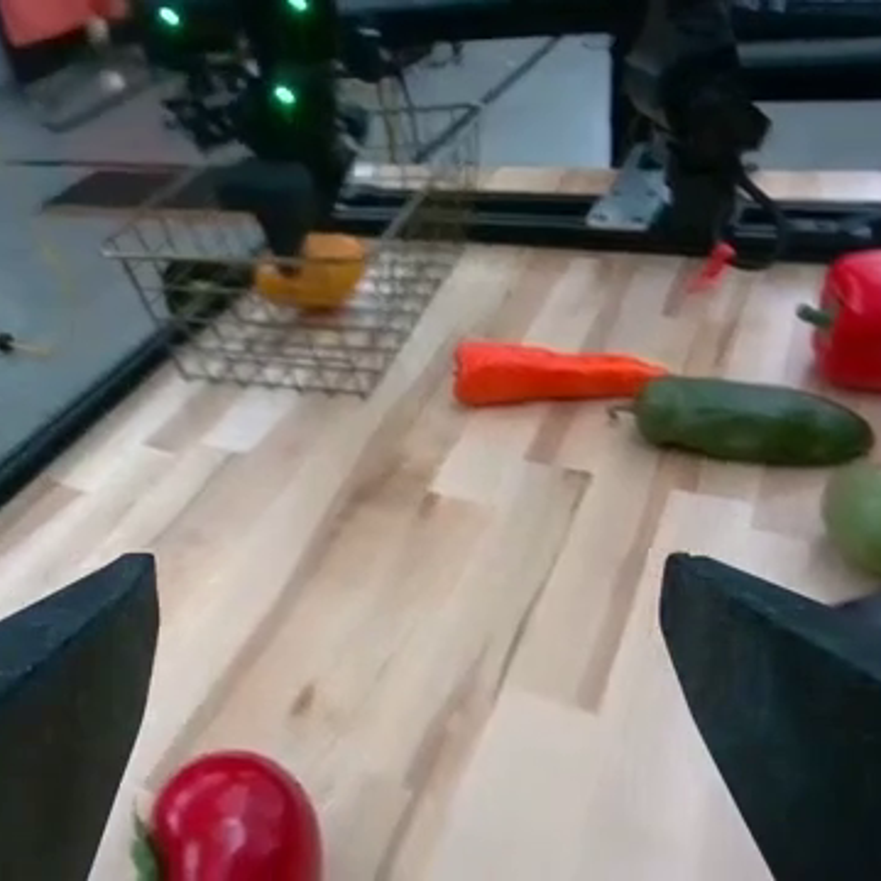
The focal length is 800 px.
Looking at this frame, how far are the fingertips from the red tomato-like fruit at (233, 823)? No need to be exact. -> About 8 inches.
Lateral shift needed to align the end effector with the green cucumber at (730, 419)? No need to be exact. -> Just about 8 inches to the right.
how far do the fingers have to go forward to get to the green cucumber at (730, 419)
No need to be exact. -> 13 inches.
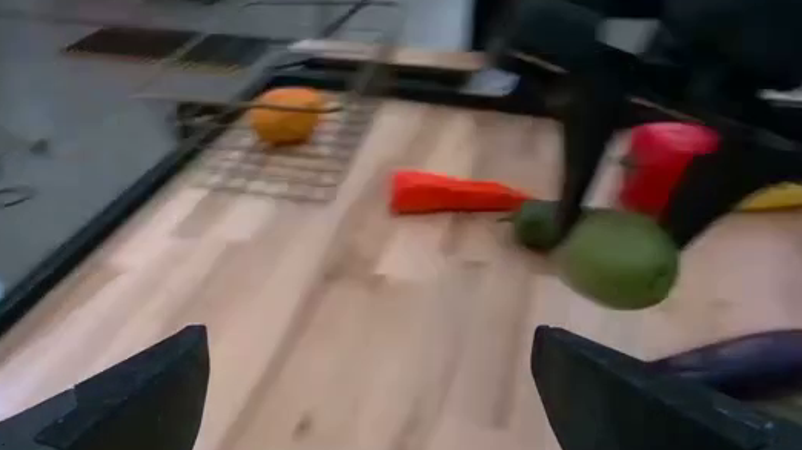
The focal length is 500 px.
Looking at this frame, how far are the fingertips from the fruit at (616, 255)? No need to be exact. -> About 7 inches.
